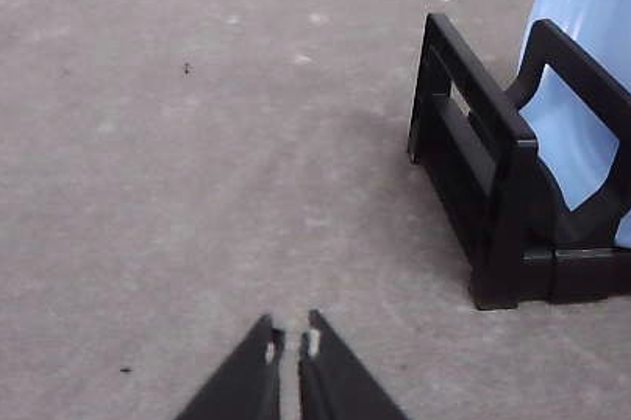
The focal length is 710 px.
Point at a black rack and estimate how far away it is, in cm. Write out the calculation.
Location: (536, 250)
Opposite edges: (579, 48), (596, 298)
Apparent span = √((596 − 579)² + (298 − 48)²) = 251 px
True span ≈ 10.5 cm
Distance from the camera = focal length × true span / apparent span = 710 × 10.5 / 251 = 29.7 cm
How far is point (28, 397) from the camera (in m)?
0.25
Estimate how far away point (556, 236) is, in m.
0.28
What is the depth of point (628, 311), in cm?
28.6
